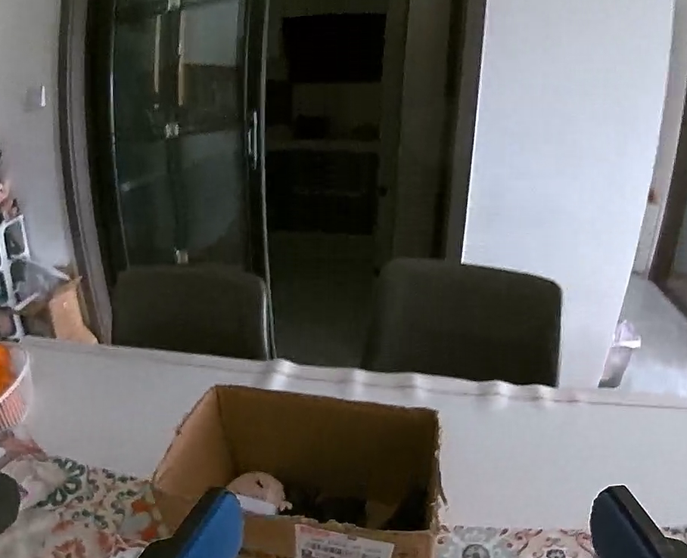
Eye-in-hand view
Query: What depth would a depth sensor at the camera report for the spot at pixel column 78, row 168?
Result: ~1.68 m
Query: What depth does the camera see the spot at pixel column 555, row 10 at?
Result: ~1.15 m
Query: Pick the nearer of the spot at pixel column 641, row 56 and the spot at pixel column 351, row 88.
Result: The spot at pixel column 641, row 56
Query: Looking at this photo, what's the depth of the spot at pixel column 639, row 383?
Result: ~1.91 m
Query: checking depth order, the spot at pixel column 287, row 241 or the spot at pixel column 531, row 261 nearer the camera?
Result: The spot at pixel column 531, row 261
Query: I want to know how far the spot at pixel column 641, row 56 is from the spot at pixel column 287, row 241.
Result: ~2.84 m
